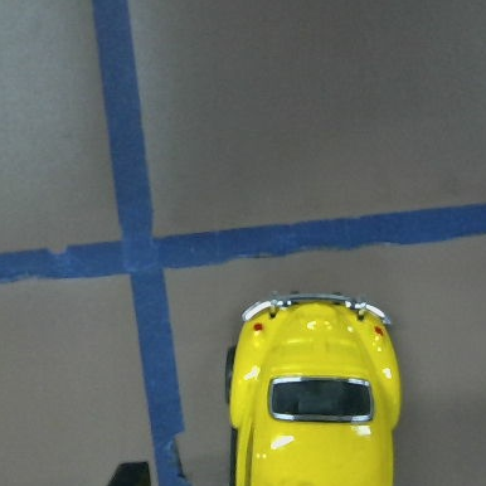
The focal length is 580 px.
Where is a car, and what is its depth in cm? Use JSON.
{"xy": [311, 380], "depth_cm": 14.5}
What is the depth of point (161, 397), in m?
0.175
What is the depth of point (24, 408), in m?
0.174
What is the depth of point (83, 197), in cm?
16.9
